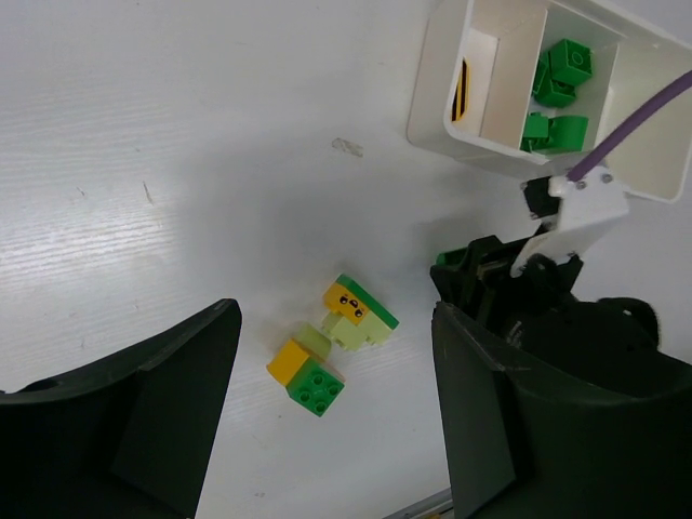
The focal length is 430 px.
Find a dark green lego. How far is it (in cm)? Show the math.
Position in the image: (570, 58)
Edges: (569, 40), (572, 86)
Span in pixels = √((572 - 569)² + (86 - 40)²) = 46 px
Physical span ≈ 4.2 cm
Distance from the camera = focal length × physical span / span in pixels = 430 × 4.2 / 46 = 39.3 cm
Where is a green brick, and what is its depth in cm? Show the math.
Position in the image: (314, 388)
Edges: (297, 374), (332, 401)
Span in pixels = √((332 - 297)² + (401 - 374)²) = 44 px
Physical span ≈ 3.5 cm
Distance from the camera = focal length × physical span / span in pixels = 430 × 3.5 / 44 = 34.2 cm
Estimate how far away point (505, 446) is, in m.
0.079
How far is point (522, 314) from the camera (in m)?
0.283
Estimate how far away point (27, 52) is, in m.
0.304
